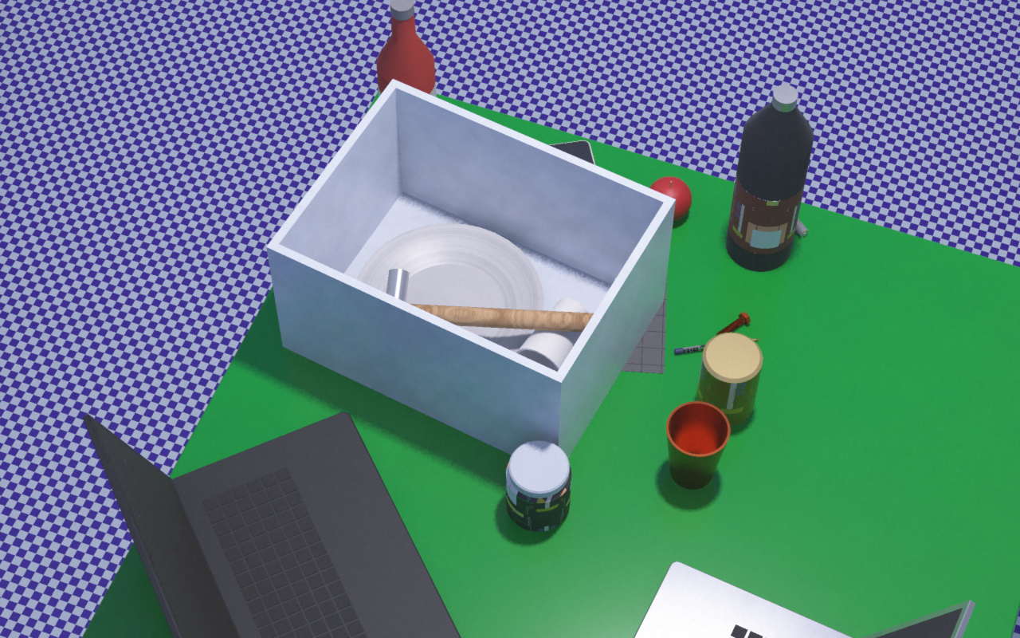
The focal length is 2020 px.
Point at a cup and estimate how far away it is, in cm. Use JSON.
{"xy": [696, 443], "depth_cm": 250.7}
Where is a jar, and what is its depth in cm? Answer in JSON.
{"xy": [538, 486], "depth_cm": 238.8}
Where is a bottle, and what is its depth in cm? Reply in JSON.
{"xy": [769, 183], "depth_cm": 252.3}
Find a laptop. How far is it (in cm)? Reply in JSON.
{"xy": [276, 541], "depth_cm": 244.2}
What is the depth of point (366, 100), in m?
3.97
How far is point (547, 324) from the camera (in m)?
2.54
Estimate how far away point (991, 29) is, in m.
4.08
